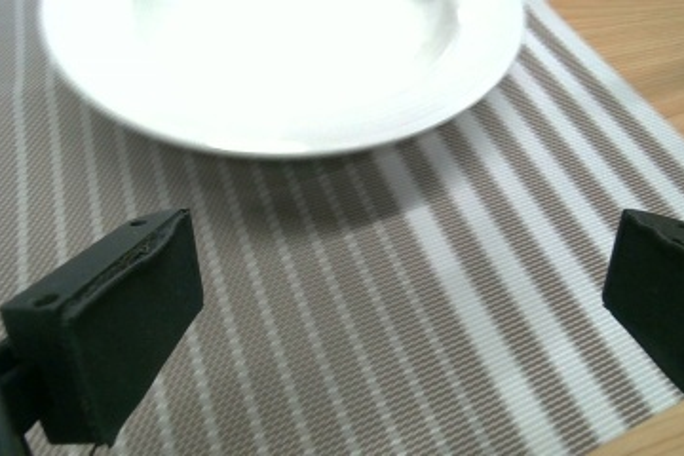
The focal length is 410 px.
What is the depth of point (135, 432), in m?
0.123
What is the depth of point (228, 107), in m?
0.174
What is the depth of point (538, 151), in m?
0.192
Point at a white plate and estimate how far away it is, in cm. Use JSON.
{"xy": [287, 65], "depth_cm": 19.9}
